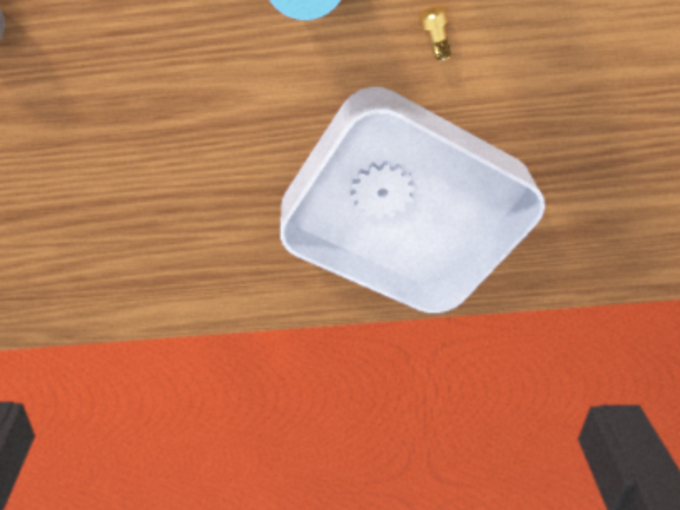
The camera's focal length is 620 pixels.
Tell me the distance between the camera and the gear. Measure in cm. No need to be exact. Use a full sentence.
Along the camera's viewing axis, the gear is 50 cm out.

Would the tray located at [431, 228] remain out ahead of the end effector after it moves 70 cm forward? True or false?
false

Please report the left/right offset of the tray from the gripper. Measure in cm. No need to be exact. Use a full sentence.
The lateral offset of the tray from the gripper fingertips is 11 cm to the right.

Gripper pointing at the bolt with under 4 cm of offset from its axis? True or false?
false

